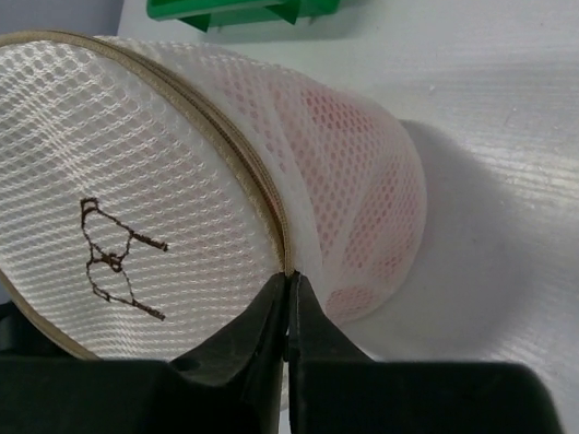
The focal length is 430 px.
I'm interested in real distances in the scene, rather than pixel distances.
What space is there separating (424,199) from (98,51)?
19.3 cm

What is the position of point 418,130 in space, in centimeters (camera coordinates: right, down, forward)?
(8.3, -5.5, 27.5)

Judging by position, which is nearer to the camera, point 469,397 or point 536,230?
point 469,397

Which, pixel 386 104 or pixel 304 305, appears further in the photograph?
pixel 386 104

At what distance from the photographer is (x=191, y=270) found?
0.16 metres

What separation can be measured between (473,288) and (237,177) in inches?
6.53

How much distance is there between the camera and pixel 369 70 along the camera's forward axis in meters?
0.31

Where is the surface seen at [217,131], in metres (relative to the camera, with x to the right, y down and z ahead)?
(-0.021, -0.026, 0.131)

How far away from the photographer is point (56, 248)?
18.3 cm

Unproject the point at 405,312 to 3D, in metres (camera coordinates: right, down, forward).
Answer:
(0.073, 0.059, 0.264)

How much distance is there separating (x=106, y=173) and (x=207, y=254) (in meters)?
0.04

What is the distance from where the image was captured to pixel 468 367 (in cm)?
3.3

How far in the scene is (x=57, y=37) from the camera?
0.451ft

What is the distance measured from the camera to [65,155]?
0.16m

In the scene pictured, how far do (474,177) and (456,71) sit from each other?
0.225ft

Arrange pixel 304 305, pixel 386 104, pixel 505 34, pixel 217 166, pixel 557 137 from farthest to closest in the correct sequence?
pixel 386 104
pixel 505 34
pixel 557 137
pixel 217 166
pixel 304 305

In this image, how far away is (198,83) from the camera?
0.448 feet

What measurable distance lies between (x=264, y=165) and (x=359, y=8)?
0.24 m

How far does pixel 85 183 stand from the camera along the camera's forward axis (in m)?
0.16

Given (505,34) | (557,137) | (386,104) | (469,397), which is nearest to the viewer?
(469,397)

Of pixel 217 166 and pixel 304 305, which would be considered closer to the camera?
pixel 304 305

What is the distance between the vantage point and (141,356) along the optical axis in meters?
0.20
